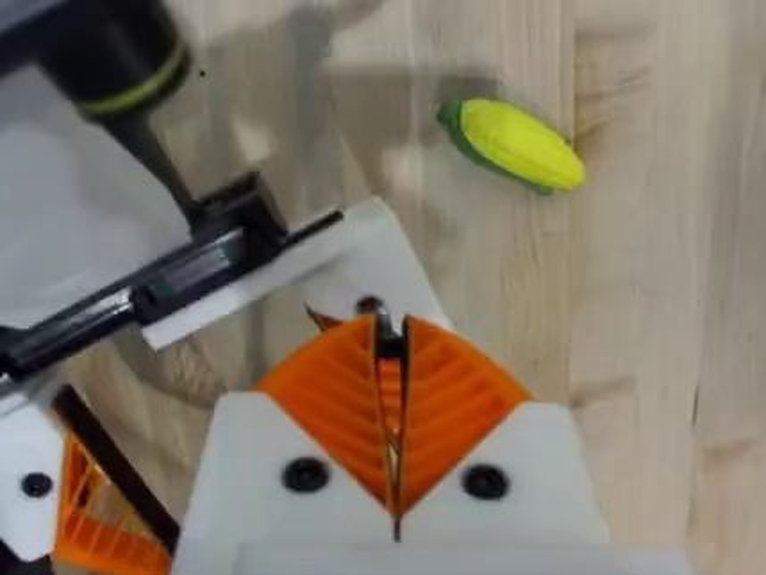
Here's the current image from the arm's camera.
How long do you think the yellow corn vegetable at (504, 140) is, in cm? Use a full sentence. The actual length of the yellow corn vegetable at (504, 140) is close to 9.0 centimeters.
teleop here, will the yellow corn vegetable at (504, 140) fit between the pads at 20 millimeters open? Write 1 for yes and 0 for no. 0
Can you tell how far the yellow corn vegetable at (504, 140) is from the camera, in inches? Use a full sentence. Seen from the camera, the yellow corn vegetable at (504, 140) lies at a depth of 13.8 inches.
